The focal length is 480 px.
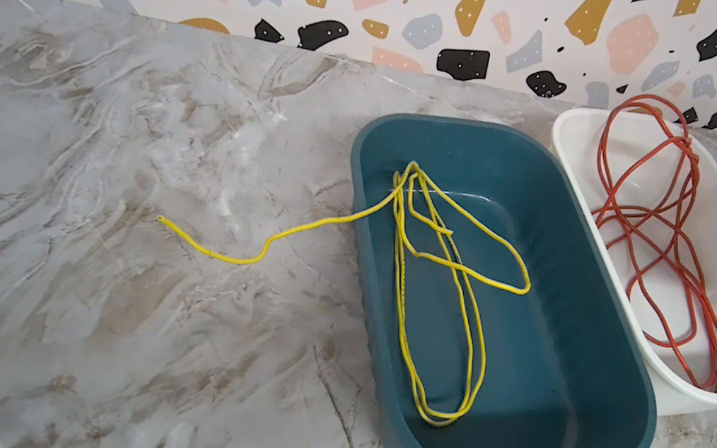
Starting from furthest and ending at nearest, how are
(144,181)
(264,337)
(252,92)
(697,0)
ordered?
(697,0) → (252,92) → (144,181) → (264,337)

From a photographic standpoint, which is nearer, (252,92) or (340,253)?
(340,253)

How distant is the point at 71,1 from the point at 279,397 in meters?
0.389

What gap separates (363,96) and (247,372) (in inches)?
10.62

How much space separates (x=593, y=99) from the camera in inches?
22.15

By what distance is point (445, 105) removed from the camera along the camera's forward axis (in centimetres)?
48.2

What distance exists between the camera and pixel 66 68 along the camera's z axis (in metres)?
0.406

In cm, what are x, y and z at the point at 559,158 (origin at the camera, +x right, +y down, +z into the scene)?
(15.4, -4.4, 36.4)

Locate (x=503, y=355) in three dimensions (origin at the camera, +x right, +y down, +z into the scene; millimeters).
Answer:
(104, 89, 323)

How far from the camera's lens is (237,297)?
12.43 inches

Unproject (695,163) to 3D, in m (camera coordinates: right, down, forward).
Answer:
(0.287, -0.046, 0.396)

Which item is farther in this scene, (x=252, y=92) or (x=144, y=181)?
(x=252, y=92)

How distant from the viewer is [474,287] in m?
0.354

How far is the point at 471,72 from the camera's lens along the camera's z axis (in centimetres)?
53.3

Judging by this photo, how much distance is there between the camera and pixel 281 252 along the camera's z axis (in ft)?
1.127

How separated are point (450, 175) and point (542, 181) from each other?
2.85 inches

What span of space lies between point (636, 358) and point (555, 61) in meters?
0.353

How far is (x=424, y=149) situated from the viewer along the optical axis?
1.218ft

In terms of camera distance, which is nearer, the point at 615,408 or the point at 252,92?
the point at 615,408

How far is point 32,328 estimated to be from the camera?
281 mm

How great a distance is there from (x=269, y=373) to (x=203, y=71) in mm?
261

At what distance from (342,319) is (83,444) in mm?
159

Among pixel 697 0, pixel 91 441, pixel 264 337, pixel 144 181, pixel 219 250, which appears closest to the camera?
pixel 91 441
